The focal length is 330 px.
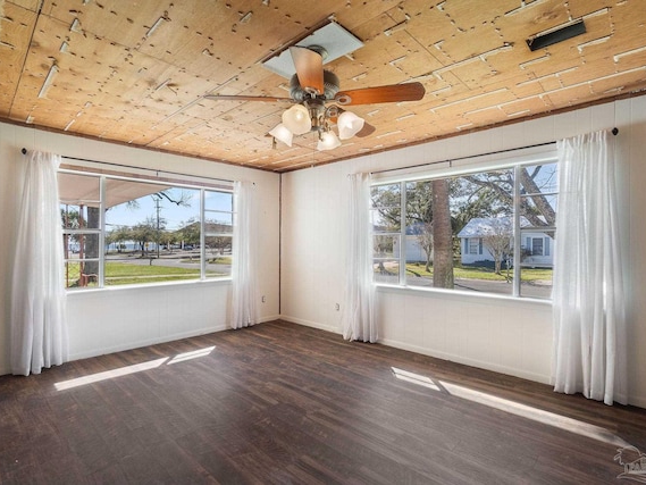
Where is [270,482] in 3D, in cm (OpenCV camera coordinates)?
(-31, 143, 199)

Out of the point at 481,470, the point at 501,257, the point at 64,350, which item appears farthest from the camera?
the point at 501,257

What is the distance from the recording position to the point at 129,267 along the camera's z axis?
32.7ft

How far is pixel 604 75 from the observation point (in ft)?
8.67

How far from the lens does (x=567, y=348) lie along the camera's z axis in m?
3.22

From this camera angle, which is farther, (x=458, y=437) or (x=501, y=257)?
(x=501, y=257)

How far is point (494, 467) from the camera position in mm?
2163

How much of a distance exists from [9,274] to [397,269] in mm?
4621

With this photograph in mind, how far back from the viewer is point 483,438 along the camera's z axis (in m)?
2.48

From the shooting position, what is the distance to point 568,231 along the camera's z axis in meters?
3.26

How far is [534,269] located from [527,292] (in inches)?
10.3

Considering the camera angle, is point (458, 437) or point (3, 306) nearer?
point (458, 437)

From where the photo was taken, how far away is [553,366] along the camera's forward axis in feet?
11.0

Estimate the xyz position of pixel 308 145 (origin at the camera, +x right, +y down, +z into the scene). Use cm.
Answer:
(-20, -128, 441)

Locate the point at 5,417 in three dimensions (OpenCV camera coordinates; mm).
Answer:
(-2583, 1419, 2643)

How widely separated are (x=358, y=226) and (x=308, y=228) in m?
1.23

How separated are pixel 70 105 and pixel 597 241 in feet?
16.6

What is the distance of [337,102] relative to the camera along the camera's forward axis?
2161 millimetres

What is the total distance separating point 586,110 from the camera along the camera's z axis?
10.7ft

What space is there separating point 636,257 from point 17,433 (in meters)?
5.25

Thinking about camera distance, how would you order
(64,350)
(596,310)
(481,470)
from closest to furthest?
(481,470) → (596,310) → (64,350)

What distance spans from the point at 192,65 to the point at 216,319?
3.95 meters
